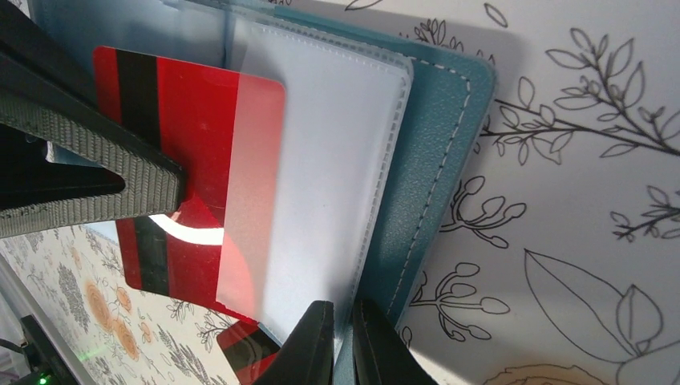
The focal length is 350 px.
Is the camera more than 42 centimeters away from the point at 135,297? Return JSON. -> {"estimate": false}
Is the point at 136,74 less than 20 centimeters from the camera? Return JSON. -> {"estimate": true}
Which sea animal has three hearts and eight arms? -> An octopus
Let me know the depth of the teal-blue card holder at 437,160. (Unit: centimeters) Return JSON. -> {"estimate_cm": 7.3}
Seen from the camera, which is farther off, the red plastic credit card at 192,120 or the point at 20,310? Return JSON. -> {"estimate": "point at 20,310"}
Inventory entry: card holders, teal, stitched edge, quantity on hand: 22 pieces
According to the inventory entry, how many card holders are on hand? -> The entry lists 22 pieces on hand.
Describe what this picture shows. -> A close-up from a gripper's camera shows a red card with a black stripe partly inside the clear pocket of a teal holder, on a surface printed with plant drawings.
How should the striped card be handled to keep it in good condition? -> Hold it gently by its edges, without bending it or scratching the stripe.
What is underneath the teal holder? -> A plant-patterned surface
